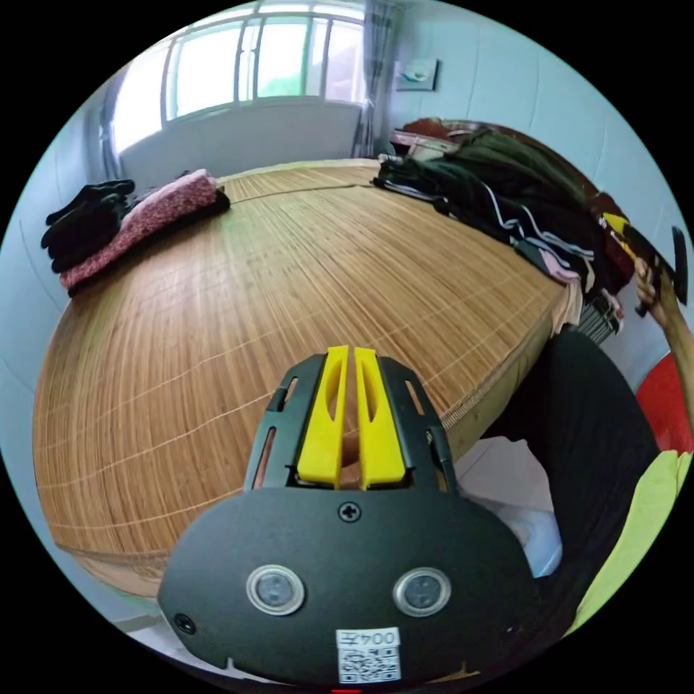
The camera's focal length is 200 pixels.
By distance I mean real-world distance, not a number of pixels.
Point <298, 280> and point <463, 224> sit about 615 mm from each other.
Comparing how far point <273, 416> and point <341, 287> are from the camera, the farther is point <341, 287>.
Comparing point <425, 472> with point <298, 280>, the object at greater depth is point <298, 280>.
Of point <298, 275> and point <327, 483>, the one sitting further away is point <298, 275>.
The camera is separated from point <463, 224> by 543 mm.
